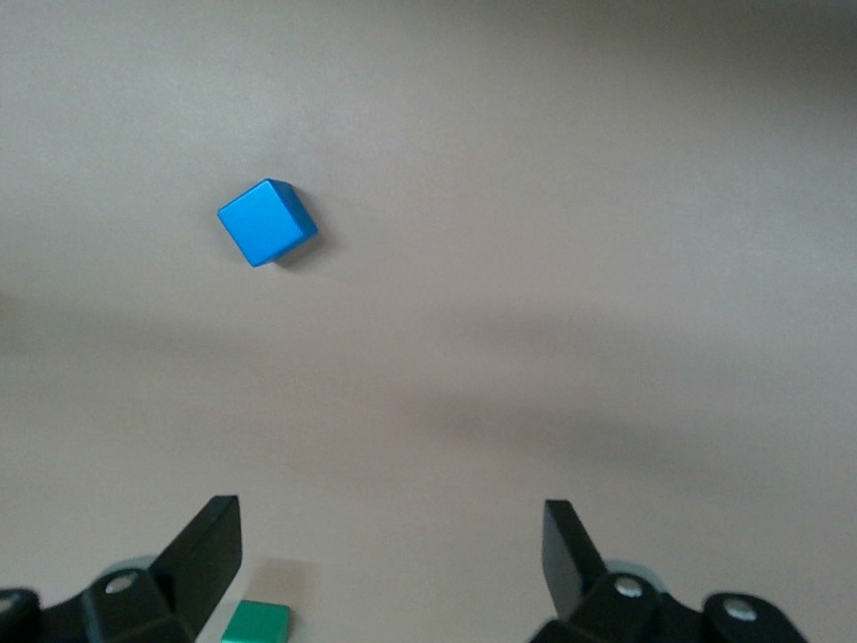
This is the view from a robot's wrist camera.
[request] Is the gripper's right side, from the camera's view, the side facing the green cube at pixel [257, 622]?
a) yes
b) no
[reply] b
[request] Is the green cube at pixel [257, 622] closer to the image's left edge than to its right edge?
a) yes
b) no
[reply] a
